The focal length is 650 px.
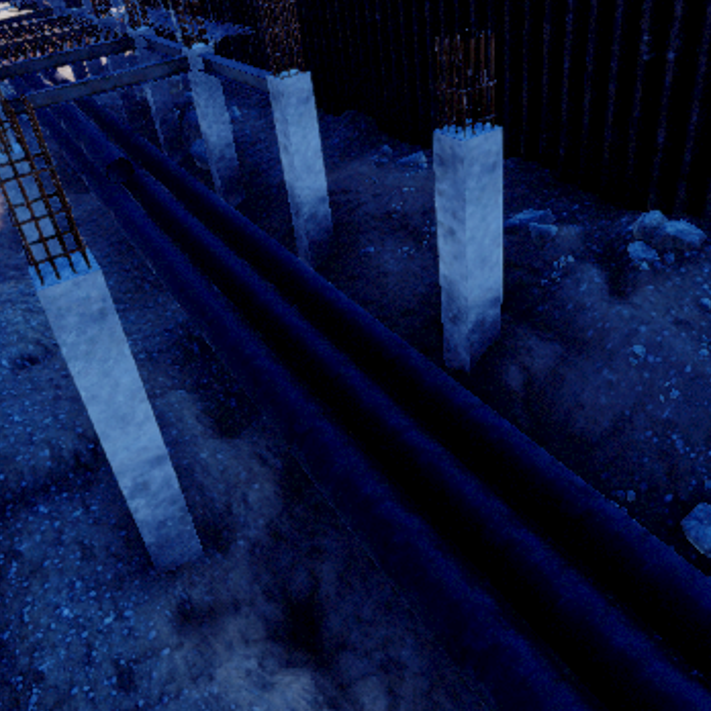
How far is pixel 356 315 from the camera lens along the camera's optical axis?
10014 millimetres

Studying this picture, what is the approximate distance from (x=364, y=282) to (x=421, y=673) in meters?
6.91

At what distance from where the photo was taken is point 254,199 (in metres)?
17.0

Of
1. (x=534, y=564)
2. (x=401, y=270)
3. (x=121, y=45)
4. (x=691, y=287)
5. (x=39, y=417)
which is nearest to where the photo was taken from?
(x=534, y=564)

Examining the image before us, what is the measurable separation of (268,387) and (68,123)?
15.1 meters

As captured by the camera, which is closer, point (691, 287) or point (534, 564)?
point (534, 564)

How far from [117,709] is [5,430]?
5171mm

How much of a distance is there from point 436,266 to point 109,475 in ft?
21.4

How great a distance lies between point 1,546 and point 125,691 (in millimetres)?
3061

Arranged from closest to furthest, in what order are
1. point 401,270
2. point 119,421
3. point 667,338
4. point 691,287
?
point 119,421 < point 667,338 < point 691,287 < point 401,270

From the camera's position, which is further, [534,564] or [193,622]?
[193,622]

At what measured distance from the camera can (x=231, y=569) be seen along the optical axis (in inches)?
354

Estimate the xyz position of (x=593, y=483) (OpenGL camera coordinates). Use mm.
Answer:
(2970, -1555, -8611)

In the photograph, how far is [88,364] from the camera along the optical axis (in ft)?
21.3

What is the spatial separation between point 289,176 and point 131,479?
7.27m

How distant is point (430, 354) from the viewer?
35.2 feet

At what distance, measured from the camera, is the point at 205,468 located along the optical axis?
32.5ft

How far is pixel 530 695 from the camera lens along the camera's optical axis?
553 cm

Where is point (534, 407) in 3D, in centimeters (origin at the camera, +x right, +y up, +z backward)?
(242, -66, -922)

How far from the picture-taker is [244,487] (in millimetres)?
9887

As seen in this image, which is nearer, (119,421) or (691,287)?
(119,421)

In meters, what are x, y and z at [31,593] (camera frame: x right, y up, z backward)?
(-4.11, -2.96, -8.38)

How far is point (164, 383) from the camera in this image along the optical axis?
12.1m
